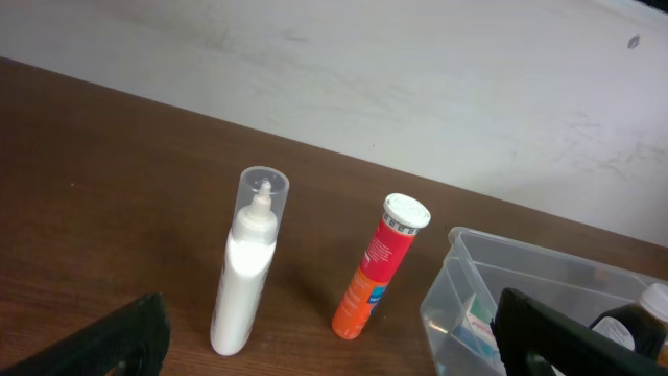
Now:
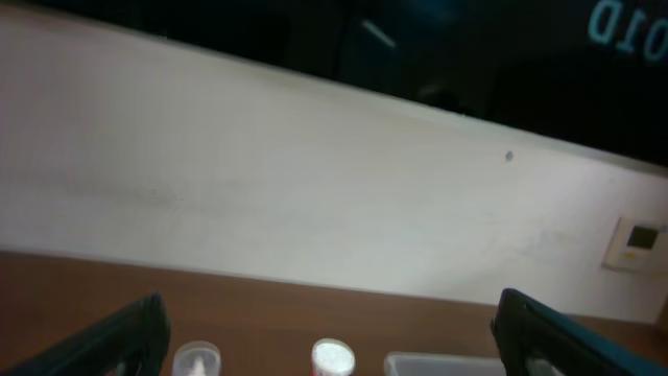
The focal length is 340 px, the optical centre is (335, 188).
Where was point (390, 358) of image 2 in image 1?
[456, 229]
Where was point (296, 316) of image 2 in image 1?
[350, 186]
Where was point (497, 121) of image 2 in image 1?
out of view
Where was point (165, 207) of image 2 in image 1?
[223, 54]
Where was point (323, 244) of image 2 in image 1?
[384, 120]
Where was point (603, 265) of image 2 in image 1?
out of view
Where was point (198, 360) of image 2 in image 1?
[266, 180]
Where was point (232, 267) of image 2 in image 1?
[287, 130]
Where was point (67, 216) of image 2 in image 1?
[125, 51]
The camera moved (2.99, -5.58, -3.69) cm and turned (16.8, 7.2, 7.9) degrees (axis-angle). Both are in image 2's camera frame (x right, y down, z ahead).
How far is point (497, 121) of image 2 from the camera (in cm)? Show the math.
In image 1: out of view, so can't triangulate
Depth by eye ≈ 68.3 cm
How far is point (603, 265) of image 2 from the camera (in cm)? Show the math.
In image 1: out of view, so can't triangulate
Depth by eye ≈ 82.5 cm
